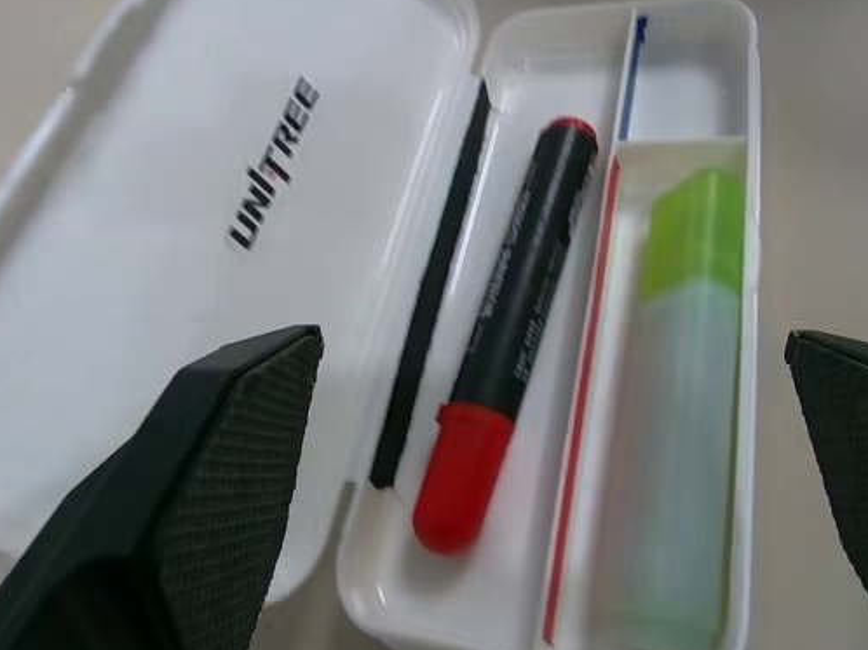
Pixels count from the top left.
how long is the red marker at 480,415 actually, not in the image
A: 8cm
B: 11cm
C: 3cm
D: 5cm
B
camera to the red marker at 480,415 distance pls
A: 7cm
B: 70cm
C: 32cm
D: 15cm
D
